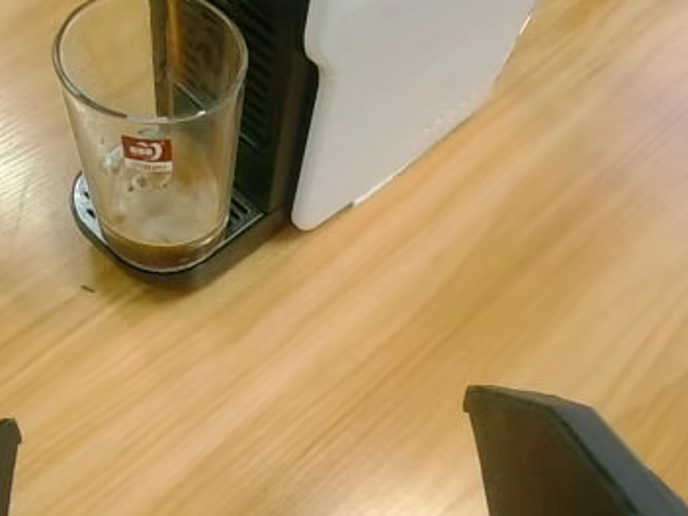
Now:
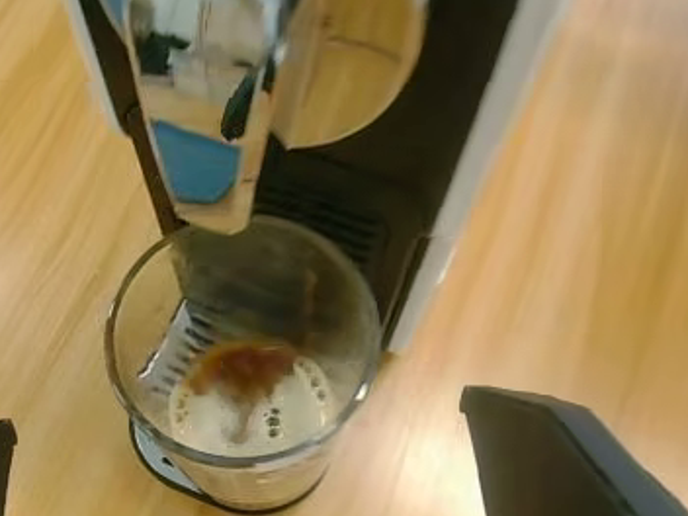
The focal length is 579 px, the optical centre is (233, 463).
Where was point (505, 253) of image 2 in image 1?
[415, 204]
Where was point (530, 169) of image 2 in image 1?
[462, 160]
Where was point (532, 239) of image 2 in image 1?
[440, 204]
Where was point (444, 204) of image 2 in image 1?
[310, 11]
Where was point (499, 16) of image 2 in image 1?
out of view
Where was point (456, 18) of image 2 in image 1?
out of view
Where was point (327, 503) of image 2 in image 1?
[197, 306]
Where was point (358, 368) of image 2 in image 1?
[222, 109]
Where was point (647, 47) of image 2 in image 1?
[592, 122]
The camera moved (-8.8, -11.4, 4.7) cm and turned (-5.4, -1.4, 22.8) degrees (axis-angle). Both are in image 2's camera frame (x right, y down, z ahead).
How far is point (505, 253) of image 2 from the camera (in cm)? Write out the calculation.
Same point in image 1: (415, 204)
Lens distortion: small
Corrected for the turn = (415, 204) rotated by (5.4, 1.4, -22.8) degrees = (308, 77)
Parallax in x = 308 − 505 = -197 px
Pixels from centre = 308 − 233 = 75 px
Depth = (focal length × move right − pixels from centre × move ahead) / parallax = (579 × (-8.8) − 75 × 4.7) / (-197) = (-5095.2 − 352.5) / (-197) = -5447.7 / (-197) = 27.7 cm
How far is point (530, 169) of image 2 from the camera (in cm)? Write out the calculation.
Same point in image 1: (462, 160)
Lens distortion: small
Corrected for the turn = (462, 160) rotated by (5.4, 1.4, -22.8) degrees = (336, 11)
Parallax in x = 336 − 530 = -194 px
Pixels from centre = 336 − 233 = 103 px
Depth = (focal length × move right − pixels from centre × move ahead) / parallax = (579 × (-8.8) − 103 × 4.7) / (-194) = (-5095.2 − 484.1) / (-194) = -5579.3 / (-194) = 28.8 cm
